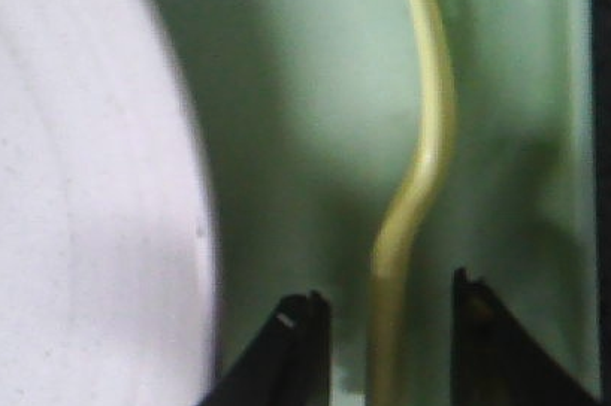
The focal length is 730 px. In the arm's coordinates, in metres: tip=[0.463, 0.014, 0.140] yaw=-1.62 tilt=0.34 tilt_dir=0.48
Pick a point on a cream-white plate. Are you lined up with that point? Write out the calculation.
Cream-white plate: at (57, 270)
Where the gripper would land: (398, 334)
Error right in the picture ≈ -0.066 m
Error up in the picture ≈ 0.008 m
Picture right, in the arm's axes = (cos(yaw), sin(yaw)) = (cos(-1.62), sin(-1.62)) = (-0.049, -0.999)
Picture up, in the arm's axes = (-sin(yaw), cos(yaw)) = (0.999, -0.049)
Move = error right × picture right + error up × picture up = -0.066 × (-0.049, -0.999) + 0.008 × (0.999, -0.049) = (0.011, 0.066) m
Goal = tip + move = (0.463, 0.014) + (0.011, 0.066) = (0.474, 0.080) m
Distance to move = √(0.011² + 0.066²) = 0.067 m
Lined up (within 0.02 m)? 0.067 ≥ 0.02, so no
